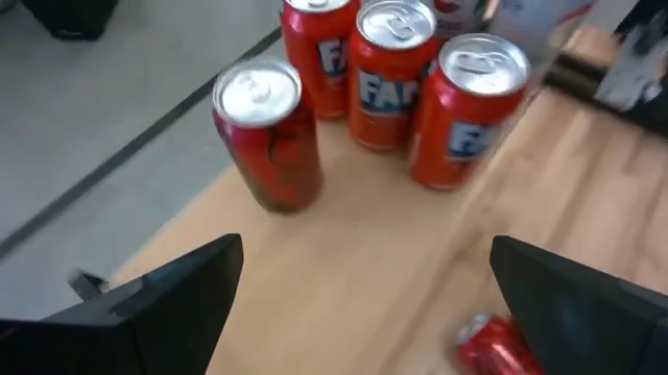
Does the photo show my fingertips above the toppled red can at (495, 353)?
Yes

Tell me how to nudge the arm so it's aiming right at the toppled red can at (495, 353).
Right by 0.141 m / down by 0.200 m

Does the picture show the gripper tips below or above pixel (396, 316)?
Above

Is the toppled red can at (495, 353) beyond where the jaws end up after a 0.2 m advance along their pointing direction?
No

